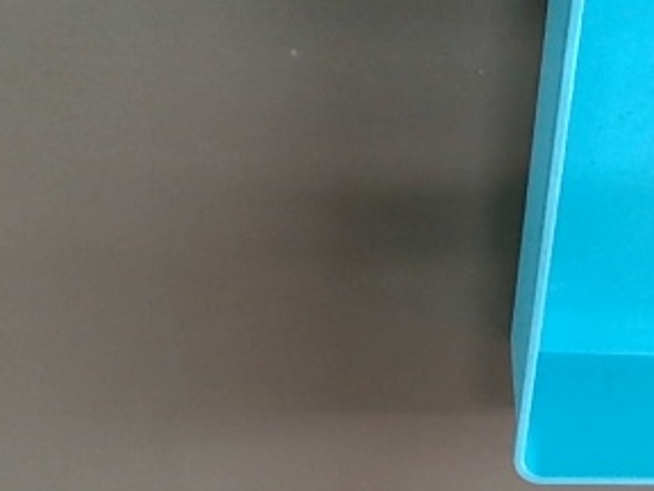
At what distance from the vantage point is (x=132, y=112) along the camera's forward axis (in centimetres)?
43.9

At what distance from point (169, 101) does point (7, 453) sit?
0.246 m

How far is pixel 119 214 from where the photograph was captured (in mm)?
463

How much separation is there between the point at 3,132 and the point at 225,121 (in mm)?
109

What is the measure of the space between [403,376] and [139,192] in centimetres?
17.4

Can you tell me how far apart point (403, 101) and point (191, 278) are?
14.7 centimetres

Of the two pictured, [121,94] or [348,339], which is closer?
[121,94]

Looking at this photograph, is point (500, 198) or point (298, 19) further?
point (500, 198)

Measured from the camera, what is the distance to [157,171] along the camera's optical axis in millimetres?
451

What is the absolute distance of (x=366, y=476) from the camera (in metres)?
0.527

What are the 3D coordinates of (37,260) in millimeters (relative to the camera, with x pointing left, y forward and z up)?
(151, 478, -9)

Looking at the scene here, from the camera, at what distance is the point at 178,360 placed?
499 millimetres

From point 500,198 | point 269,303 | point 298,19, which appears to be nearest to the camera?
point 298,19

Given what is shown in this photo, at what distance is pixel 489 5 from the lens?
1.325 feet

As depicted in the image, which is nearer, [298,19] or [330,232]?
[298,19]

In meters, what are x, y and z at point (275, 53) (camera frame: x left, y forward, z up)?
(0.023, 0.421, 0.089)

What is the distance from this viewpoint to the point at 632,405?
0.438 meters

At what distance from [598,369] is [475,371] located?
0.068 meters

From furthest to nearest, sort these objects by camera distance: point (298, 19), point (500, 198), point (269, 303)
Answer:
point (269, 303)
point (500, 198)
point (298, 19)

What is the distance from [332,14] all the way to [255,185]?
9.3 cm

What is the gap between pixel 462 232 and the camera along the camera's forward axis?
1.487 feet

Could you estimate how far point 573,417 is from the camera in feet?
1.418

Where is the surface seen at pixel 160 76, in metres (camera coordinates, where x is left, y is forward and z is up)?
(0.078, 0.430, 0.079)
